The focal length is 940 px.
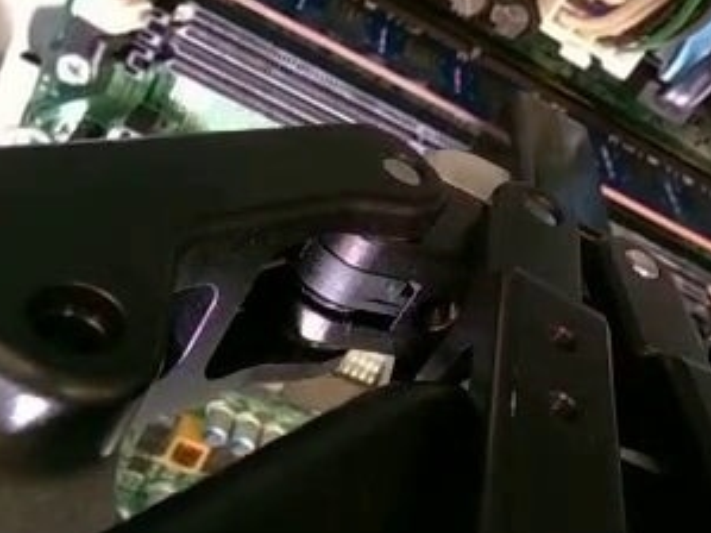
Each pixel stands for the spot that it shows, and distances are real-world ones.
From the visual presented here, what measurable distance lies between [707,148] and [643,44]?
55mm

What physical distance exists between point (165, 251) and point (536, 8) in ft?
0.356

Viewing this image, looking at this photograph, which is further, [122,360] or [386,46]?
[386,46]

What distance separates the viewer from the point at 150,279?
0.080 metres

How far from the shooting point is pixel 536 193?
12.4 cm

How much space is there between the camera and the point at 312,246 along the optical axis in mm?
107

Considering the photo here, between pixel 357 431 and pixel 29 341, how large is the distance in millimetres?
26

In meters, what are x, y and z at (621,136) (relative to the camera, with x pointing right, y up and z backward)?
(0.053, 0.026, -0.181)

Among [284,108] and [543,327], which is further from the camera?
[284,108]

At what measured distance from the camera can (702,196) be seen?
0.591 ft

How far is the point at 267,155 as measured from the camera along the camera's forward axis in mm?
104

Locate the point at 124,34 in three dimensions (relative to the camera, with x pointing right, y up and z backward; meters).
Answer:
(-0.042, 0.043, -0.177)

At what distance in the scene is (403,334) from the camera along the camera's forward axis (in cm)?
11.4

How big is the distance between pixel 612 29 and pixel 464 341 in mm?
76

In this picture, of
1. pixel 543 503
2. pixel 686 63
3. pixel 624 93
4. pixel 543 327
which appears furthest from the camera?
pixel 624 93

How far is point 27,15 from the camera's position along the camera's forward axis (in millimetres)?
200

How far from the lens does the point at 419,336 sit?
114 mm

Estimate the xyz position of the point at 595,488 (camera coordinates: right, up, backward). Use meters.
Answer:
(0.019, -0.017, -0.074)

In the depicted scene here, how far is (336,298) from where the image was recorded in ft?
0.359

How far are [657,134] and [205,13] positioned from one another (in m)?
0.094

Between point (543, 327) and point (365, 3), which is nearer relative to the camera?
point (543, 327)

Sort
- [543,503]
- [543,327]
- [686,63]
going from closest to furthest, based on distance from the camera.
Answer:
[543,503], [543,327], [686,63]
